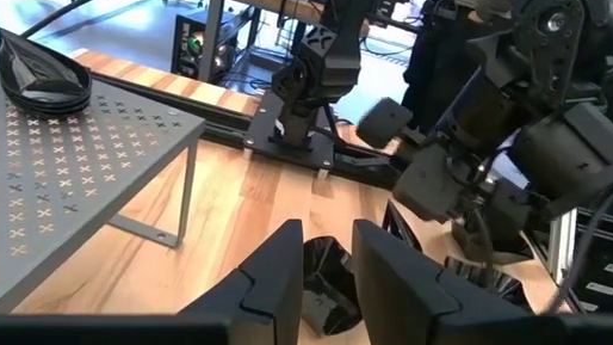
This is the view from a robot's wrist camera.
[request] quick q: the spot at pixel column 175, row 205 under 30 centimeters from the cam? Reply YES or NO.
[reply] NO.
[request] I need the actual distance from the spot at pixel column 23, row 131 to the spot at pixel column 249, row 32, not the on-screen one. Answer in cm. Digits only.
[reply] 282.6
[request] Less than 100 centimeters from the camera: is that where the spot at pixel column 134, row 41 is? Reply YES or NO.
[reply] NO.
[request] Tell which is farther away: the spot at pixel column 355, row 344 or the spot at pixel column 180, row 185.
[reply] spot at pixel column 180, row 185
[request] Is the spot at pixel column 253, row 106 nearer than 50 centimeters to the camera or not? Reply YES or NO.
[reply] NO.
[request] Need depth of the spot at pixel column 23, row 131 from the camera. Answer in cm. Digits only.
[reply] 23.0
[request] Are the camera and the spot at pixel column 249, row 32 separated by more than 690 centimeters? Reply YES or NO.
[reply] NO.
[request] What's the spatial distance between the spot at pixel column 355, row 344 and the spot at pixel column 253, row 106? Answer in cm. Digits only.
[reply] 44.2
